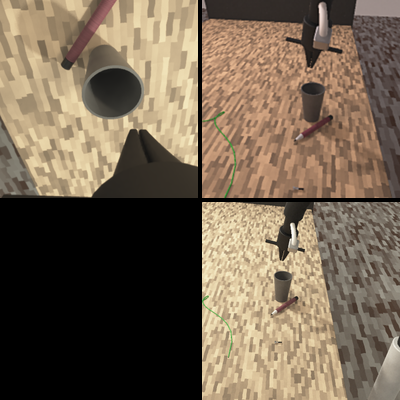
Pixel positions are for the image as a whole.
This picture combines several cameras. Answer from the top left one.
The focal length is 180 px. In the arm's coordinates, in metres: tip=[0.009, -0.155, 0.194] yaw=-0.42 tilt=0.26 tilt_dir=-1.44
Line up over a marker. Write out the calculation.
Marker: pixel (93, 23)
Going straight down, the gripper lands at: (111, 57)
Error right in the image ~ -0.026 m
Error up in the image ~ 0.052 m
Image right, in the arm's axes = (cos(yaw), sin(yaw)) = (cos(-0.42), sin(-0.42)) = (0.913, -0.408)
Image up, in the arm's axes = (-sin(yaw), cos(yaw)) = (0.408, 0.913)
Move = error right * image right + error up * image up = -0.026 * (0.913, -0.408) + 0.052 * (0.408, 0.913) = (-0.003, 0.058) m
Target = tip + move = (0.009, -0.155) + (-0.003, 0.058) = (0.006, -0.097) m
Distance to move = sqrt((-0.003)**2 + 0.058**2) = 0.058 m
Already lined up (within 0.02 m)? 0.058 >= 0.02, so no
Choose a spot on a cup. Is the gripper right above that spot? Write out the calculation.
Cup: pixel (110, 85)
Going straight down, the gripper lands at: (111, 57)
Error right in the image ~ -0.004 m
Error up in the image ~ -0.028 m
Image right, in the arm's axes = (cos(yaw), sin(yaw)) = (cos(-0.42), sin(-0.42)) = (0.913, -0.408)
Image up, in the arm's axes = (-sin(yaw), cos(yaw)) = (0.408, 0.913)
Move = error right * image right + error up * image up = -0.004 * (0.913, -0.408) + (-0.028) * (0.408, 0.913) = (-0.015, -0.024) m
Target = tip + move = (0.009, -0.155) + (-0.015, -0.024) = (-0.006, -0.179) m
Distance to move = sqrt((-0.015)**2 + (-0.024)**2) = 0.028 m
Lined up (within 0.02 m)? 0.028 >= 0.02, so no
